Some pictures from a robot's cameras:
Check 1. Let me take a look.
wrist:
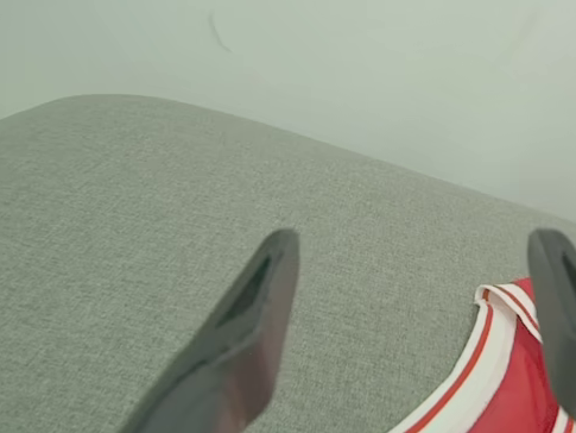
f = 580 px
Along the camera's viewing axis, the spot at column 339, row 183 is 38.7 cm out.
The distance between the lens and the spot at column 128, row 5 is 60.8 cm.
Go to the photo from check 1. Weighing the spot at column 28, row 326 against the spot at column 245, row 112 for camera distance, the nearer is the spot at column 28, row 326.
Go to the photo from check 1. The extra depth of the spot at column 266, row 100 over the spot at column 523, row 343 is 35.6 cm.
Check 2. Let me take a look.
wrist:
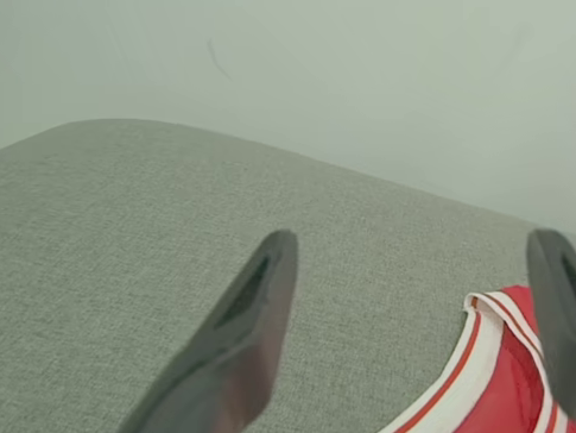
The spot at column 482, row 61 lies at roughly 55.5 cm from the camera.
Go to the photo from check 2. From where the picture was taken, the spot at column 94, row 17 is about 63.4 cm away.
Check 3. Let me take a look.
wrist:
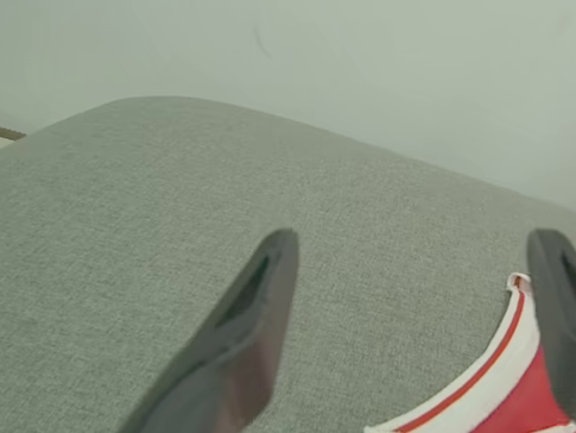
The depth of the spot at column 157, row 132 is 42.2 cm.
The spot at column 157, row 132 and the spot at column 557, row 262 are 36.4 cm apart.
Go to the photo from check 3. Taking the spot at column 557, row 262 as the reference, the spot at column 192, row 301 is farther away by 18.2 cm.
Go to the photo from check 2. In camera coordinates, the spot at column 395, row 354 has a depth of 26.9 cm.
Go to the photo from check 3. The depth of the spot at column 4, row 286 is 27.3 cm.
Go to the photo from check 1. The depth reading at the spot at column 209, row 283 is 27.4 cm.
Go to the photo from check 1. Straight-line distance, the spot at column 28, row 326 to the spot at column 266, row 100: 41.2 cm.
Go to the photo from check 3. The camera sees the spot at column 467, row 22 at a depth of 55.1 cm.
